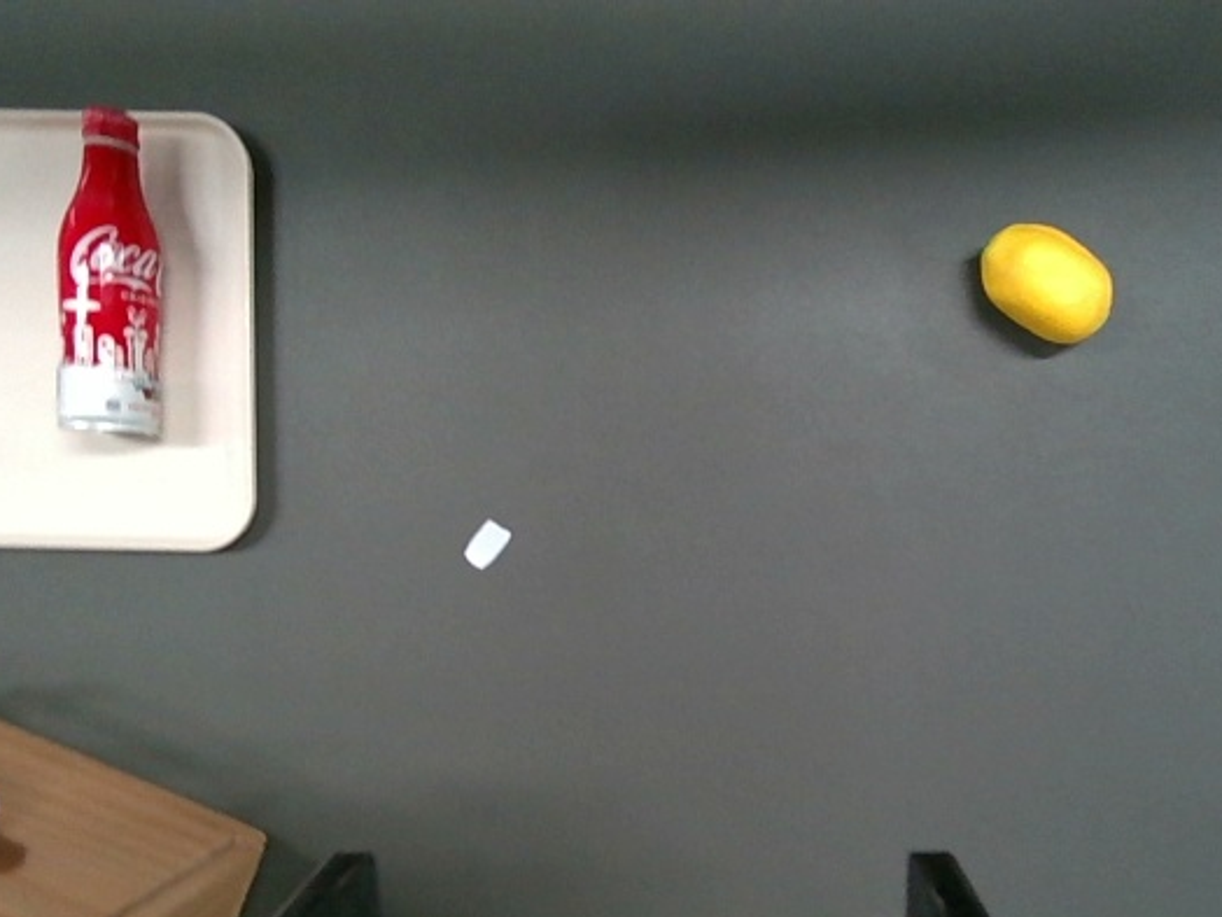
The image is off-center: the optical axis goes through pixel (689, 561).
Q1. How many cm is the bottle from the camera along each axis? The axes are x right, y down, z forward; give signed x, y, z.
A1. (-33.7, -18.7, 51.5)

